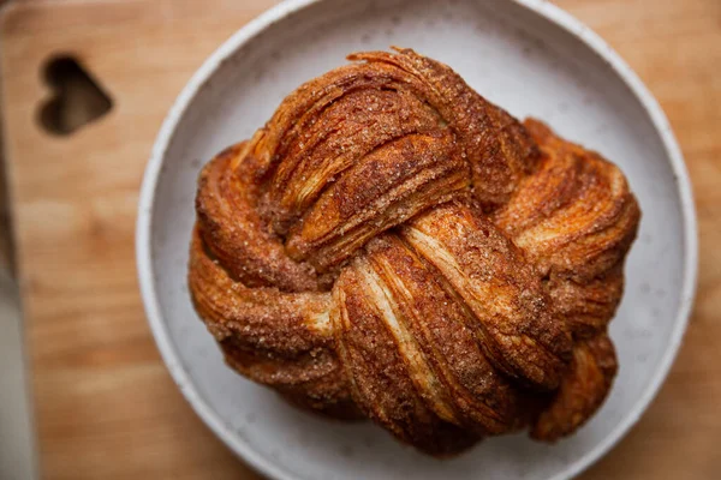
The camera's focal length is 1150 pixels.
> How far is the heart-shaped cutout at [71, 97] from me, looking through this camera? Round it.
35 centimetres
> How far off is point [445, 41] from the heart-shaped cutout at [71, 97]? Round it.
12 centimetres
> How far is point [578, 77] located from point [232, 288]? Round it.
12 centimetres
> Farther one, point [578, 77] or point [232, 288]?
Point [578, 77]
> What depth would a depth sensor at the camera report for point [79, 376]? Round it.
34 centimetres
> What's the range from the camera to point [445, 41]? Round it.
32 centimetres
